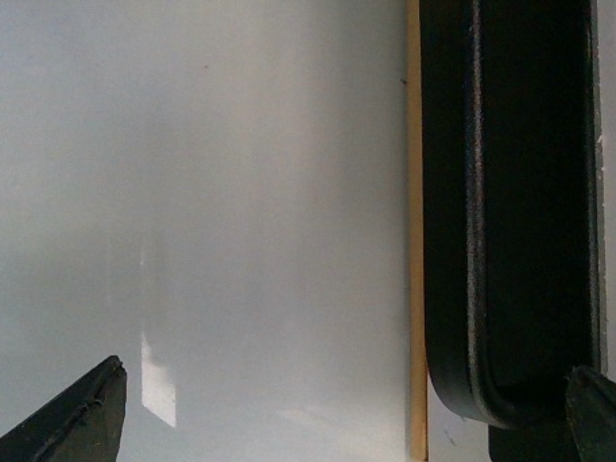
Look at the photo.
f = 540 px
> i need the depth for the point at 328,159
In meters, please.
0.296 m.
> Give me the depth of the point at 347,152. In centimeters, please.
30.3 cm.
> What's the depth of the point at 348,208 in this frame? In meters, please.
0.302 m.
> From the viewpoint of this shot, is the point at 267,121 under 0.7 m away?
Yes.
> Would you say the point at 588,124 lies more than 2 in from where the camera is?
Yes.
